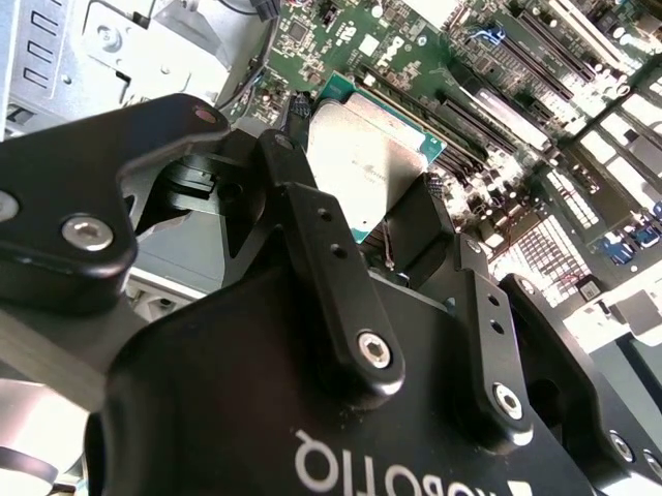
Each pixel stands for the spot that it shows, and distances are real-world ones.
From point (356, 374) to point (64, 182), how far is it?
0.060 metres

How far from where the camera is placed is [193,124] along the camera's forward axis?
103mm

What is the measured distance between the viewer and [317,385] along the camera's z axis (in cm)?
6.8

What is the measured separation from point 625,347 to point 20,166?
1.949 m

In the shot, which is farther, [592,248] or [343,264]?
[592,248]

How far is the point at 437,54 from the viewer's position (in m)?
0.328

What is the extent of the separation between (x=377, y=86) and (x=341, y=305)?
302 millimetres

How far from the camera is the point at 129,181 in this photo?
0.084 meters

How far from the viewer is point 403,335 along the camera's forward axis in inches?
3.43

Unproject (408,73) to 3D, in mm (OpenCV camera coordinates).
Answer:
(66, -143, 339)

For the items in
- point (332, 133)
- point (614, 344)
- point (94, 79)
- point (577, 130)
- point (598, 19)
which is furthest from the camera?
point (614, 344)

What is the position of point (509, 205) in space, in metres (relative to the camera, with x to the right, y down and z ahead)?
(0.185, -0.042, 0.418)

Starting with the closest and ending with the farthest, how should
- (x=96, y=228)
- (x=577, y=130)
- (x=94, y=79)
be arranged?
(x=96, y=228) < (x=94, y=79) < (x=577, y=130)

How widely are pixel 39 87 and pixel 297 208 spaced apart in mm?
269

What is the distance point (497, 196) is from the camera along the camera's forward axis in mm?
419

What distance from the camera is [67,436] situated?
1.289ft

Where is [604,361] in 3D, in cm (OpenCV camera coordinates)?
(112.2, 46.6, 164.8)

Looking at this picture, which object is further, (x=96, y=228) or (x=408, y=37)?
(x=408, y=37)

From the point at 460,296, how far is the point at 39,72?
0.293 m

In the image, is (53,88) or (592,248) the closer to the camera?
(53,88)

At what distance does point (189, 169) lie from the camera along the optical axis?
0.109 meters

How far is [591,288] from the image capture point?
0.313 m
